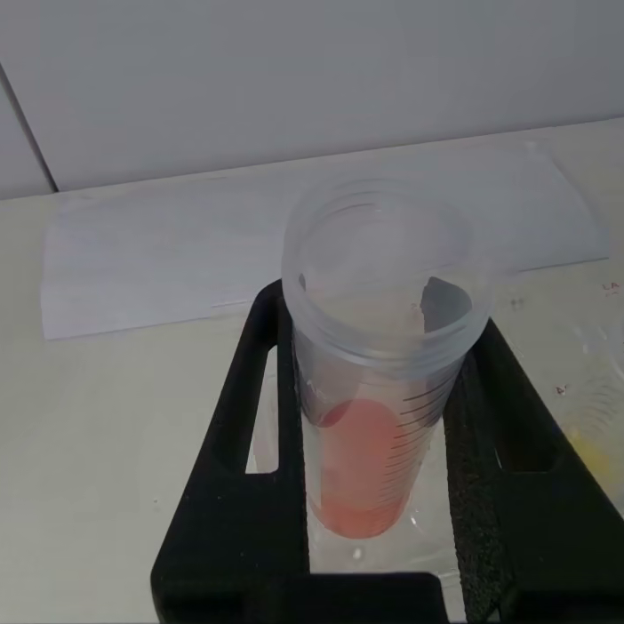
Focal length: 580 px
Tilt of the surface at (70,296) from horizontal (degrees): 8
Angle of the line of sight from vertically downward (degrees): 37
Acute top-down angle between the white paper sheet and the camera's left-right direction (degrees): 10
